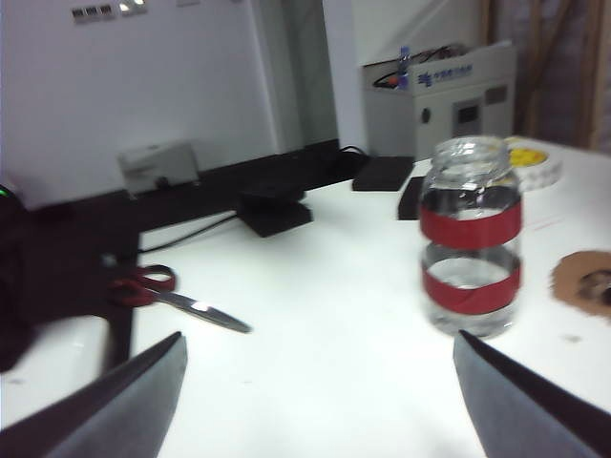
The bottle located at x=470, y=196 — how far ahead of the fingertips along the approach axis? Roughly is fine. 17 centimeters
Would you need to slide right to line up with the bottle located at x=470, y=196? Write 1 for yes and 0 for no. 1
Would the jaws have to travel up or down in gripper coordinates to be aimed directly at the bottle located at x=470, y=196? down
